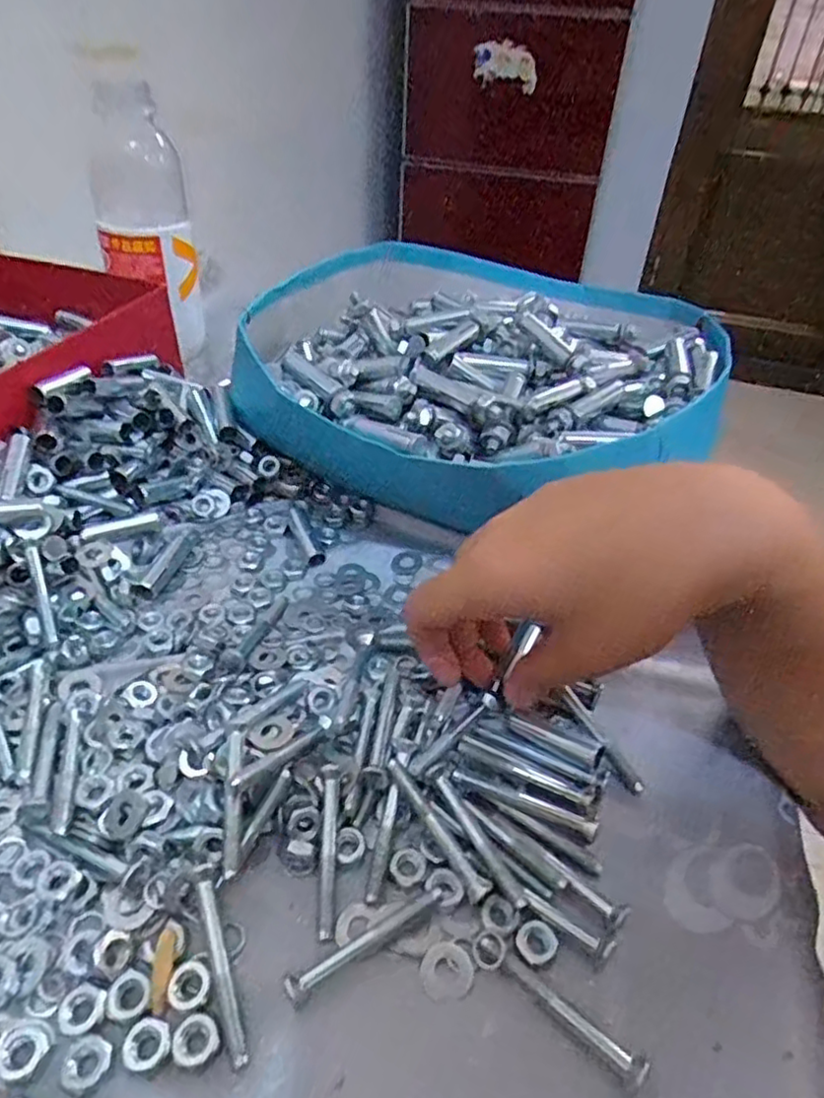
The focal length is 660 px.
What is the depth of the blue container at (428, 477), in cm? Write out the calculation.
Opposite edges: (235, 345), (715, 446)
Actual span ~ 31.9 cm
Span in the image = sqrt((715 - 235)**2 + (446 - 345)**2) = 491 px
Depth = focal length * actual span / span in the image = 660 * 31.9 / 491 = 42.9 cm
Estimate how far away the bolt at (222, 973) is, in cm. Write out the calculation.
Opposite edges: (200, 878), (241, 1069)
Actual span ~ 6.0 cm
Span in the image = sqrt((241 - 200)**2 + (1069 - 878)**2) = 195 px
Depth = focal length * actual span / span in the image = 660 * 6.0 / 195 = 20.3 cm
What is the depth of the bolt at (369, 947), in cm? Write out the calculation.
Opposite edges: (287, 995), (440, 893)
Actual span ~ 6.0 cm
Span in the image = sqrt((440 - 287)**2 + (995 - 893)**2) = 184 px
Depth = focal length * actual span / span in the image = 660 * 6.0 / 184 = 21.5 cm
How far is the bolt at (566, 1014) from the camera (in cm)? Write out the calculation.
Opposite edges: (507, 952), (644, 1082)
Actual span ~ 5.8 cm
Span in the image = sqrt((644 - 507)**2 + (1082 - 952)**2) = 189 px
Depth = focal length * actual span / span in the image = 660 * 5.8 / 189 = 20.3 cm
